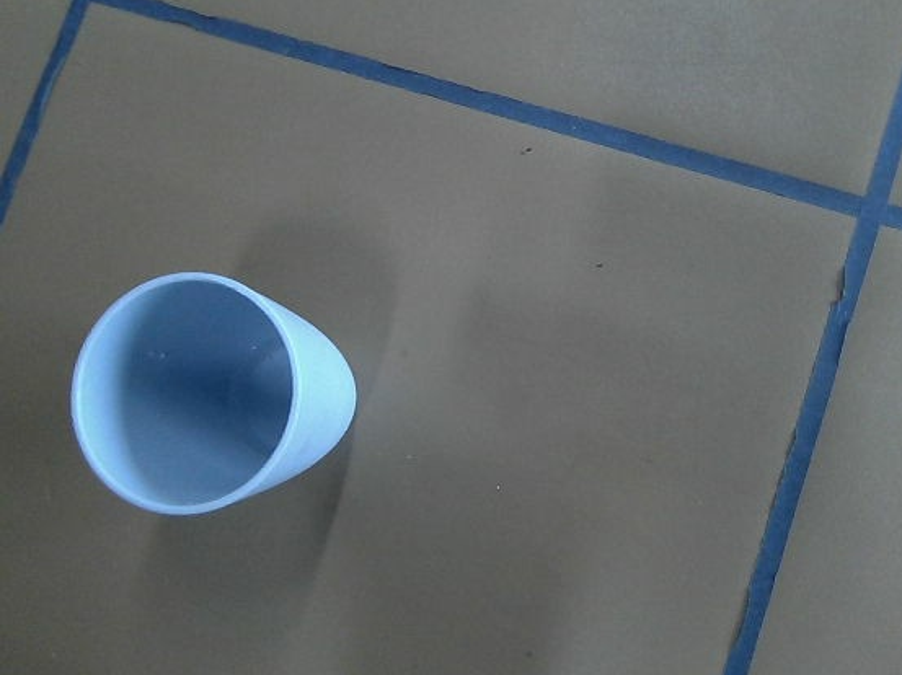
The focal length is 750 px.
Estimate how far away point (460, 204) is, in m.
0.351
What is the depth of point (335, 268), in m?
0.352
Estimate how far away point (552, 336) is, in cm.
34.2
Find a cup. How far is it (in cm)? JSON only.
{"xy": [212, 395], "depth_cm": 32.8}
